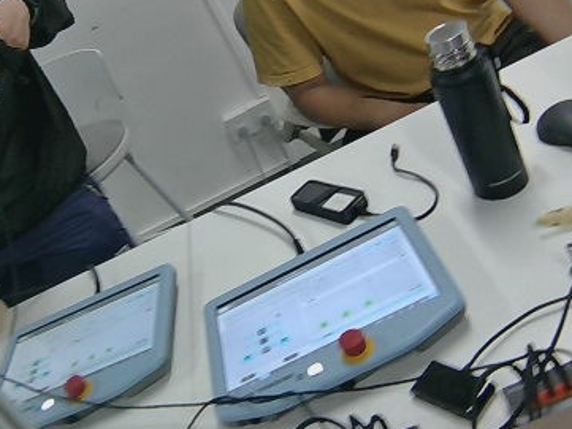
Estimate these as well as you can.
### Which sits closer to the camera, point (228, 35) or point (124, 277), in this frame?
Point (124, 277), I think.

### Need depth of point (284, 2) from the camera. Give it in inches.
It's about 56.0 in away.

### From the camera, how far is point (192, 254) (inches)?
Its depth is about 45.6 in.

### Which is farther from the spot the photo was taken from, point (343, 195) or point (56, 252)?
I'd go with point (56, 252).

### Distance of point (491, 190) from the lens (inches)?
Its depth is about 36.7 in.

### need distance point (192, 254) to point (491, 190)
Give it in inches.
That's roughly 18.5 in.

